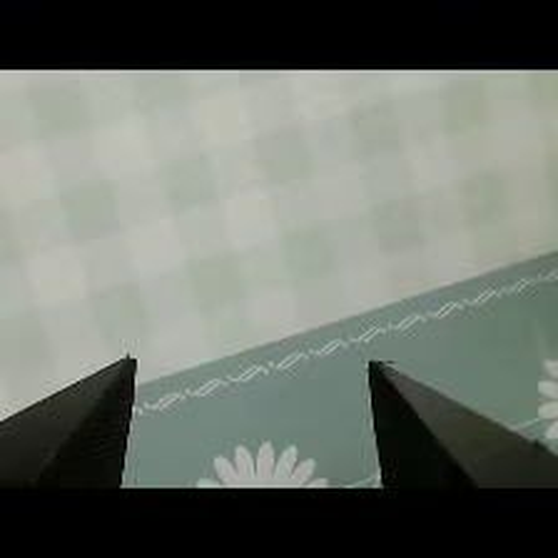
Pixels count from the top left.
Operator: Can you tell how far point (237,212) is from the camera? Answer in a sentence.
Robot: The estimated depth of point (237,212) from the camera is 47.0 centimeters.
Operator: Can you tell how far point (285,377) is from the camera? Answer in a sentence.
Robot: The estimated depth of point (285,377) from the camera is 48.4 centimeters.
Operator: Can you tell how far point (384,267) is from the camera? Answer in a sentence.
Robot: The estimated depth of point (384,267) from the camera is 49.2 centimeters.
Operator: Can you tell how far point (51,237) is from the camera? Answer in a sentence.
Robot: The estimated depth of point (51,237) from the camera is 45.0 centimeters.
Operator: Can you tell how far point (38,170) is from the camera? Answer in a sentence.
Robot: The estimated depth of point (38,170) from the camera is 44.5 centimeters.
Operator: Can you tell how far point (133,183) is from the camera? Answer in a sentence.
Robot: The estimated depth of point (133,183) from the camera is 45.6 centimeters.
